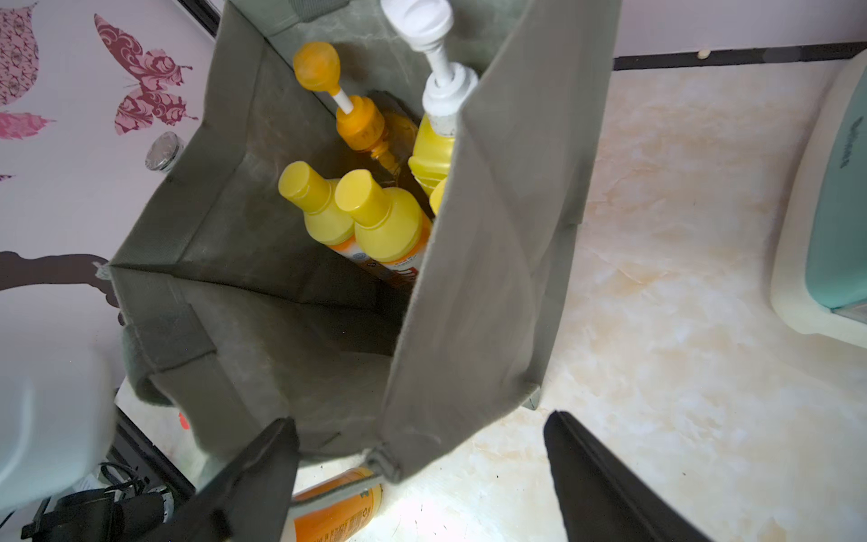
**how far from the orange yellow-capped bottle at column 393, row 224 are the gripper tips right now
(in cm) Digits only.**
13.8

